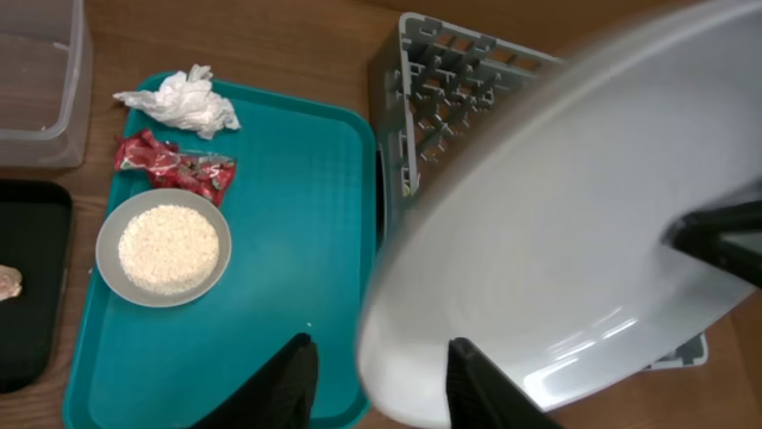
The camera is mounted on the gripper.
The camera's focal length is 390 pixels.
> fingertips to the small grey bowl near (157, 197), forward component along the tool axis only? Measure in meters. Return JSON.
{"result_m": 0.301}
> How far am I from the white napkin near (183, 105), measured at the fingertips? Measure in meters. Return JSON.
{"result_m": 0.440}
> What side-to-side motion aligns the claw with the small grey bowl near (157, 197)? Measure in meters. Return JSON. Count right as positive.
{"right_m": -0.237}
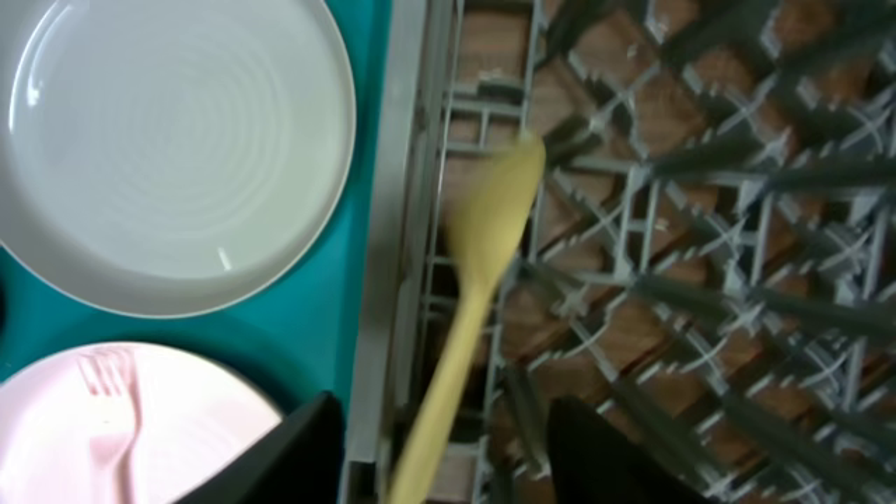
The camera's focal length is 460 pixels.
> fingertips to the dishwasher rack near (720, 245), forward component along the tool axis only? Measure in meters. Return JSON.
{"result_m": 0.121}
> What side-to-side motion aligns the claw with the dishwasher rack near (720, 245)? Measure in meters. Return JSON. Use signs: + is right.
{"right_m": 0.128}
